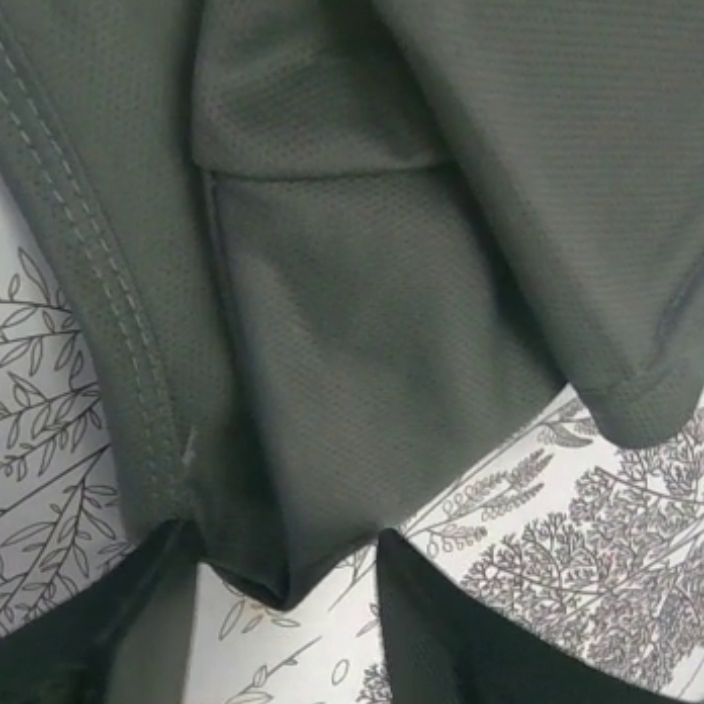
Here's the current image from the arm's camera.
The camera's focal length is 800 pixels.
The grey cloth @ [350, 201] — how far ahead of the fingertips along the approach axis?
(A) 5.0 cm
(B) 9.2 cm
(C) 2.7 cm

C

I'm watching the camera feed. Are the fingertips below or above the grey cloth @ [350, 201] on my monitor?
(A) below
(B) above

A

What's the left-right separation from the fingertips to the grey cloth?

right by 1.1 cm

